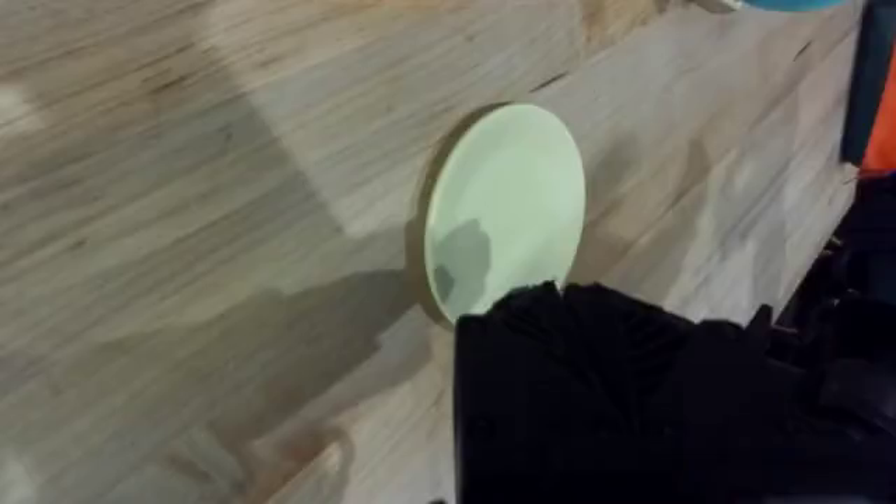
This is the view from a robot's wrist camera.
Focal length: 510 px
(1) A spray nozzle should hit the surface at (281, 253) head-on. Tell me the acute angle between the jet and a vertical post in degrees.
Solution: 0
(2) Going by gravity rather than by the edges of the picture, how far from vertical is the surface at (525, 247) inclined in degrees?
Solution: 87
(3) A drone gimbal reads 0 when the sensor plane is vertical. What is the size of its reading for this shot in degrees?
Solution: 45
